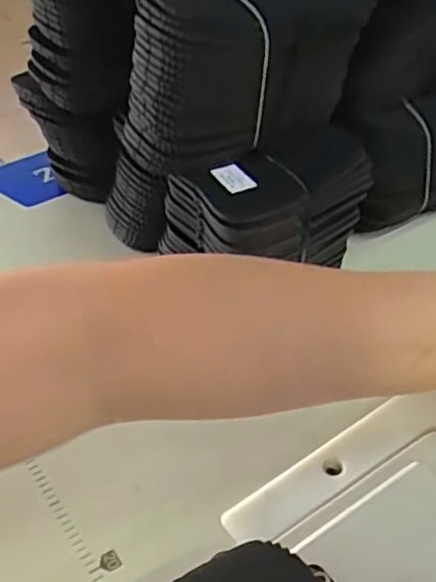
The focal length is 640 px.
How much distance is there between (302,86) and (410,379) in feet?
0.661

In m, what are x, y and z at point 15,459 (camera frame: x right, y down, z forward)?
(-0.089, 0.074, 0.270)

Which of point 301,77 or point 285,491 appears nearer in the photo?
point 285,491

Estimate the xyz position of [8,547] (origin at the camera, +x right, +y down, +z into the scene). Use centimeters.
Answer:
(-11.7, 14.3, 33.4)

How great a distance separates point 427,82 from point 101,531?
14.46 inches

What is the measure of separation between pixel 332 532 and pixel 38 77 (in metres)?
0.385

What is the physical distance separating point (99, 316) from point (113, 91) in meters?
0.257

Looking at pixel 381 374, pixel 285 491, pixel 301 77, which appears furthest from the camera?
pixel 301 77

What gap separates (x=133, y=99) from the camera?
0.440 metres

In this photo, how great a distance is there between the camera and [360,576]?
329 mm

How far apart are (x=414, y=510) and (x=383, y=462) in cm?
3.5

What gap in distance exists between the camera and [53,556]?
33.9 cm

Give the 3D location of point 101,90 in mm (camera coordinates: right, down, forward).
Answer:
(-85, -142, 477)

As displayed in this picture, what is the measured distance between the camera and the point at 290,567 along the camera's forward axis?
11.83 inches

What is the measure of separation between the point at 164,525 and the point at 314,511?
0.288 feet

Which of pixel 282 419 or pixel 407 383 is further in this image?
pixel 282 419

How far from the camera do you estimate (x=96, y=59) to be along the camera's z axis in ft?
1.526

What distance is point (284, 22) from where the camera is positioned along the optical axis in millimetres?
397

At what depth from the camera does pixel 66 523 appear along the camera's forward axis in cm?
34.9

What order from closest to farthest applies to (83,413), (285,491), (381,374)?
(83,413)
(381,374)
(285,491)

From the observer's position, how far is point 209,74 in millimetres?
391

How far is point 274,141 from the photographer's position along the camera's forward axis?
0.453 metres

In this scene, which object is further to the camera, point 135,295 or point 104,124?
point 104,124
